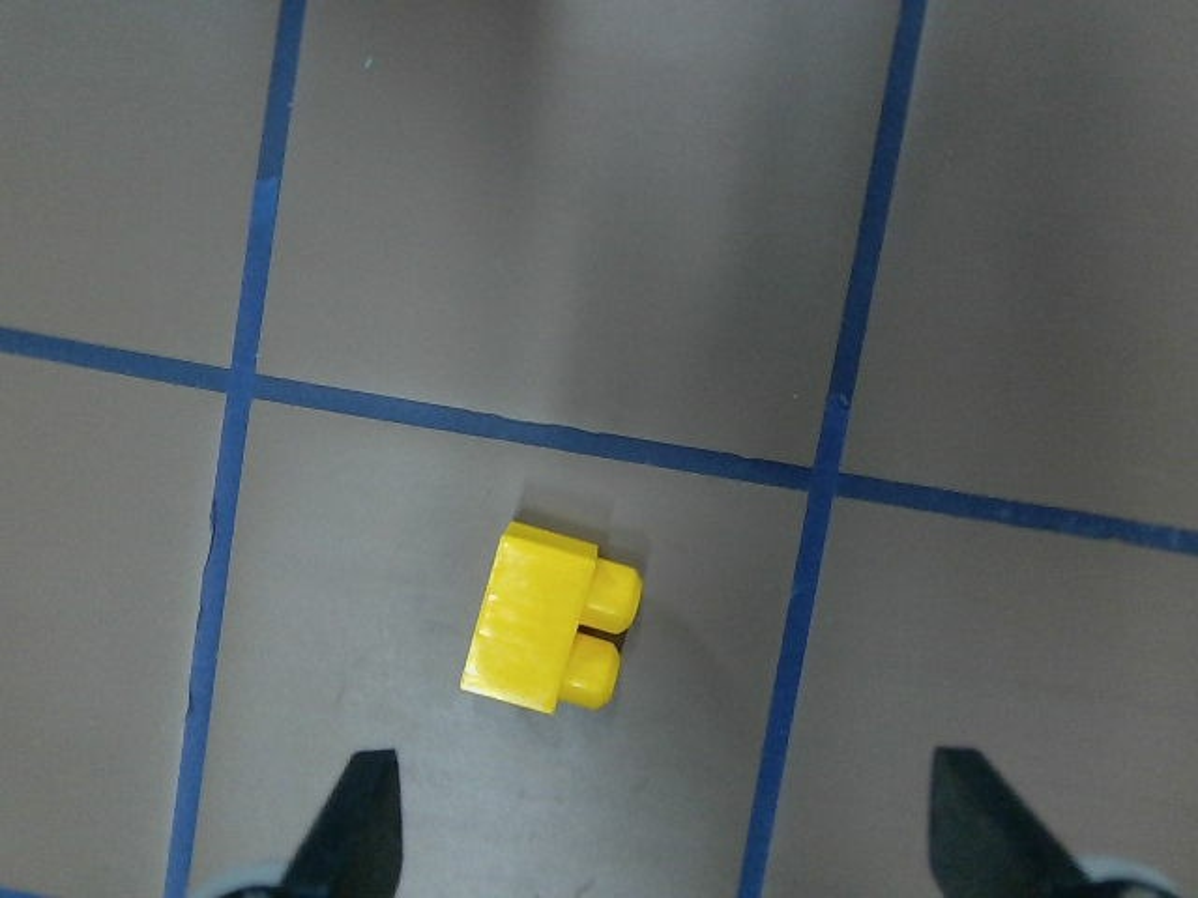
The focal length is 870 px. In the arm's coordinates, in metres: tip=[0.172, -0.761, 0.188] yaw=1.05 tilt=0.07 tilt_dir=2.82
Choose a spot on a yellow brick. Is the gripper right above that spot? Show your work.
Yellow brick: at (549, 644)
Going straight down, the gripper lands at: (645, 572)
Gap right in the picture ≈ -0.036 m
Gap up in the picture ≈ -0.021 m
Picture right, in the arm's axes = (cos(yaw), sin(yaw)) = (cos(1.05), sin(1.05)) = (0.498, 0.867)
Picture up, in the arm's axes = (-sin(yaw), cos(yaw)) = (-0.867, 0.498)
Move = gap right * picture right + gap up * picture up = -0.036 * (0.498, 0.867) + (-0.021) * (-0.867, 0.498) = (0.000, -0.042) m
New position = tip + move = (0.172, -0.761) + (0.000, -0.042) = (0.172, -0.803) m
Length of the move = sqrt(0.000^2 + (-0.042)^2) = 0.042 m
Lined up (within 0.02 m)? 0.042 >= 0.02, so no
